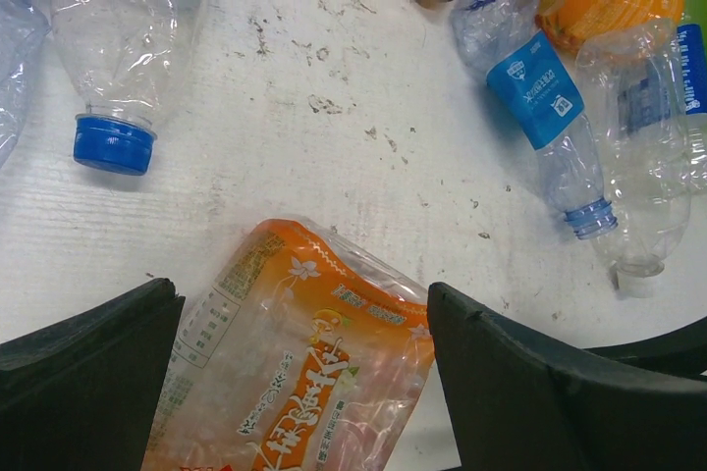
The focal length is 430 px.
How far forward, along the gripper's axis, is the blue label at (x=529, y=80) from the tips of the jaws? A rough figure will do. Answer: roughly 0.18 m
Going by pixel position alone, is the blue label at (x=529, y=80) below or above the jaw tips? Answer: above
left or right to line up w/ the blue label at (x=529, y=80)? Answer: right
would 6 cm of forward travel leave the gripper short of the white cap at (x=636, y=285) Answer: yes
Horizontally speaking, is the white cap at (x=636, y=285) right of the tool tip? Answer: yes
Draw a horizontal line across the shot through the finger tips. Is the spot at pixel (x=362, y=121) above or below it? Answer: above
